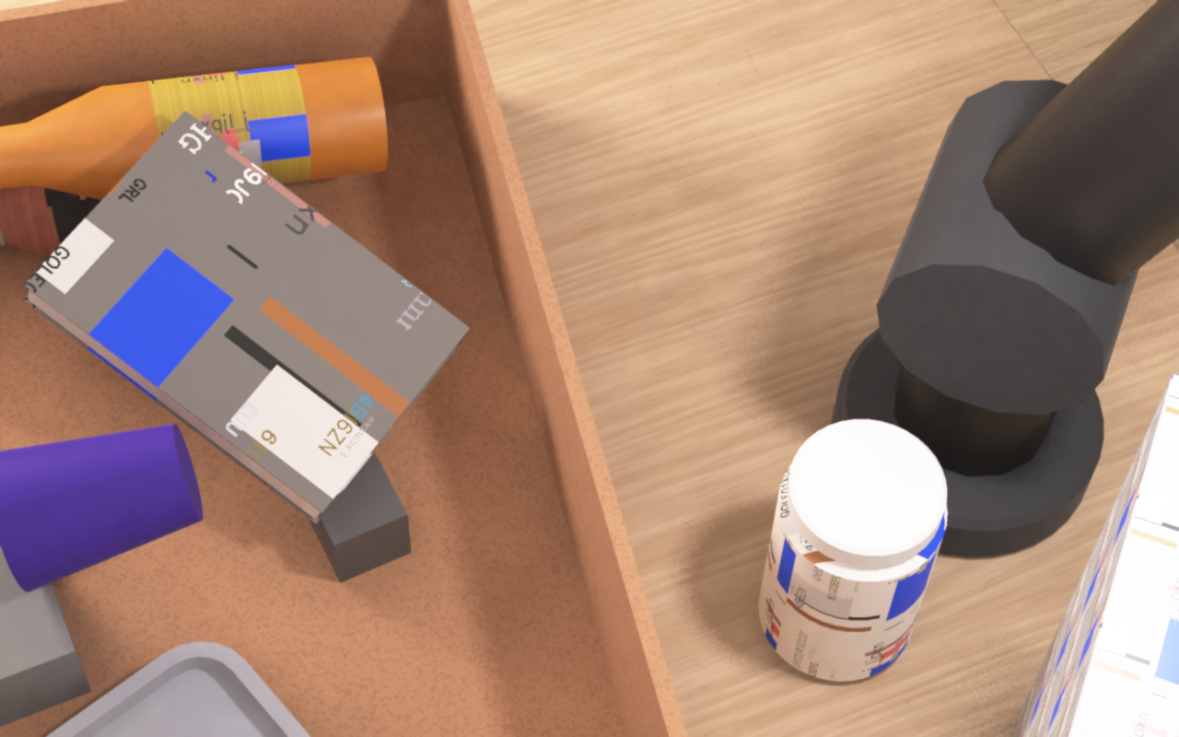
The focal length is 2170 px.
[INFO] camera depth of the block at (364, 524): 103.5cm
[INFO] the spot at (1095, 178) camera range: 86.7cm
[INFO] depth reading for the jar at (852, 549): 93.6cm
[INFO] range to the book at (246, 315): 104.0cm
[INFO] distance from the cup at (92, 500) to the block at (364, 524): 13.5cm
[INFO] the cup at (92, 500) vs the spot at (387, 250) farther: The spot at (387, 250)
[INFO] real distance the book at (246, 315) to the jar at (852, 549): 31.4cm
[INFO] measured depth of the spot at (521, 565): 106.8cm
